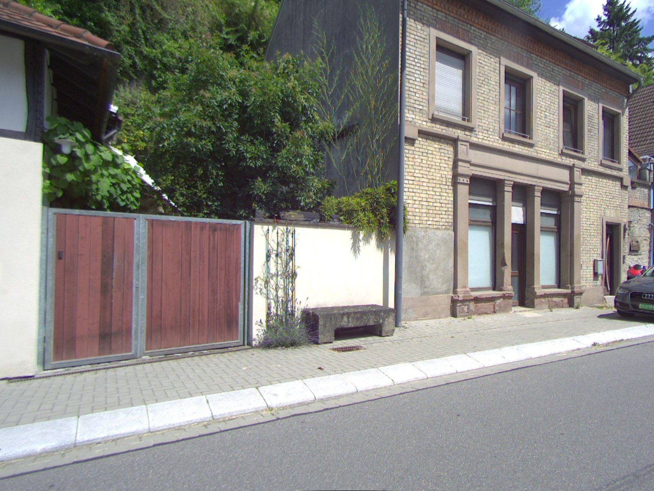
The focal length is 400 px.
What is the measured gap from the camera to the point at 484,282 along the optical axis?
9997 mm

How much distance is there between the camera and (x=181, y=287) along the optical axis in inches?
236

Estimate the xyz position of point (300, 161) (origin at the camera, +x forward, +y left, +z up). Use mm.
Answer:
(7421, 468, 1481)

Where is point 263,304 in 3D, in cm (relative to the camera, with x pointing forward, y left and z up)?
(653, 100, -91)

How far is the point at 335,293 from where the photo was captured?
7257 millimetres

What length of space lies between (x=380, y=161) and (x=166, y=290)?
191 inches

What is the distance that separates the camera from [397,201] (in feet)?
25.1

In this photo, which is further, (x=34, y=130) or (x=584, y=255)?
(x=584, y=255)

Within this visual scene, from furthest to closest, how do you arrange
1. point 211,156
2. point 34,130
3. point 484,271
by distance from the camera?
point 484,271, point 211,156, point 34,130

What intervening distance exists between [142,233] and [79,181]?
132 cm

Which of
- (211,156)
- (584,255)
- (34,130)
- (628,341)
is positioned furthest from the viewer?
(584,255)

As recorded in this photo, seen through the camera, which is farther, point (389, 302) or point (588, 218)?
point (588, 218)

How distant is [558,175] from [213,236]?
9.67 m

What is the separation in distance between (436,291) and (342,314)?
9.95 feet

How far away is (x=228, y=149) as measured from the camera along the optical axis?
751 centimetres

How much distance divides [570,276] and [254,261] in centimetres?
937

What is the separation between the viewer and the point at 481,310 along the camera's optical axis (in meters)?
9.37

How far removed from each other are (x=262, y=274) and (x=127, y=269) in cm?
188

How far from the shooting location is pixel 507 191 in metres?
9.89

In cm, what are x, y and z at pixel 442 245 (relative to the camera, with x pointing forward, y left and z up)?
(878, -257, 0)

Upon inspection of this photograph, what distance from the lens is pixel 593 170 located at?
11.9 metres

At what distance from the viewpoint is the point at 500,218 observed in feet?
32.1

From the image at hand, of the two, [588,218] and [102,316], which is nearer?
[102,316]
